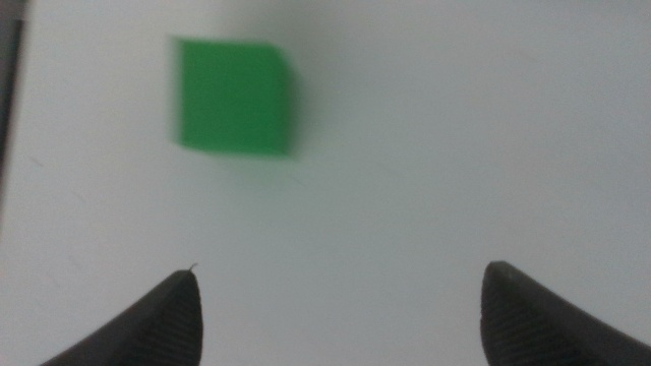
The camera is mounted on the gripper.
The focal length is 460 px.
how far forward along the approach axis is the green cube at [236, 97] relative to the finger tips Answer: Roughly 10.6 centimeters.
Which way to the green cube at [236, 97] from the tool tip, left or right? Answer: Left.
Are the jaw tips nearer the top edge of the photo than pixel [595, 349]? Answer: Yes.
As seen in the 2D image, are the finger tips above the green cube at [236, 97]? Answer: No.
